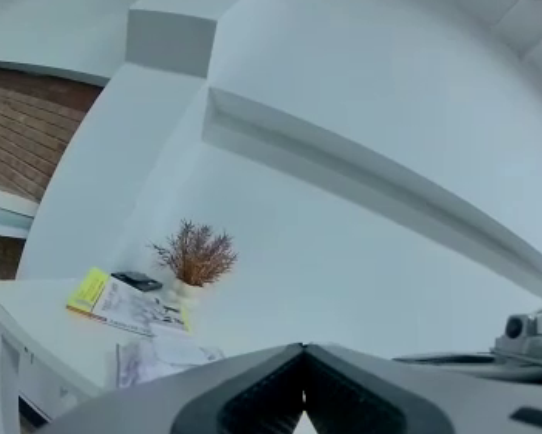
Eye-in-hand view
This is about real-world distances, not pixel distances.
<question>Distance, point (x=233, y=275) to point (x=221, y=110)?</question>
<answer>about 0.66 m</answer>
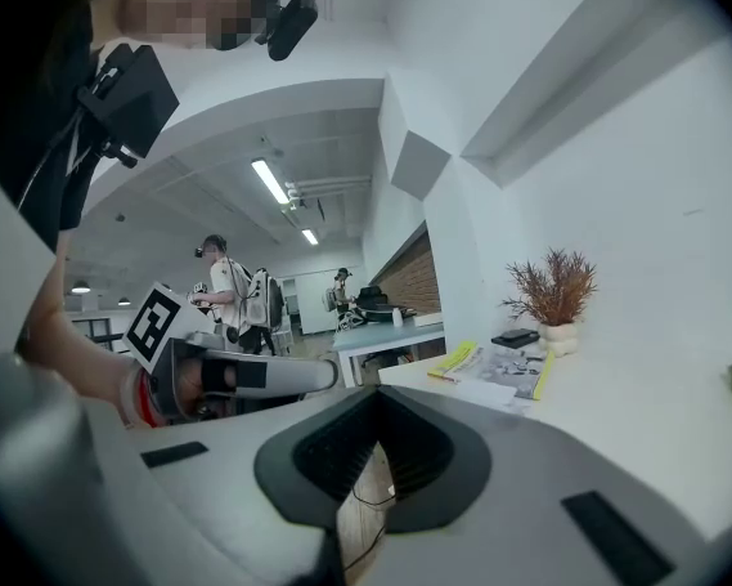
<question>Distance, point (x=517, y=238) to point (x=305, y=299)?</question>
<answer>about 4.42 m</answer>
